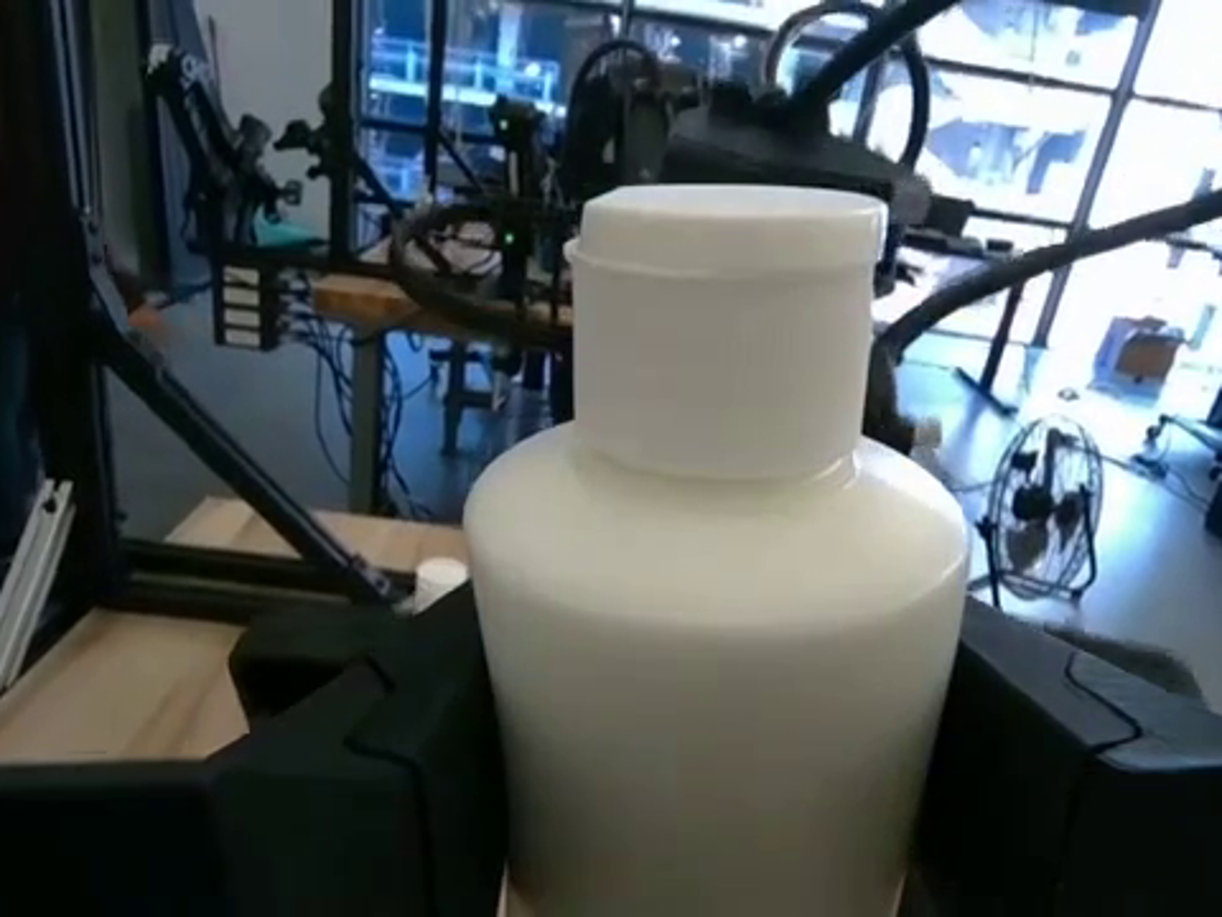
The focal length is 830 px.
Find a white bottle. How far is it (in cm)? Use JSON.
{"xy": [719, 546], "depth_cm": 6.3}
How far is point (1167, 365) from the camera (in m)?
4.297
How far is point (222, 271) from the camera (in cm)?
165.7
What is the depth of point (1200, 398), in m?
4.101
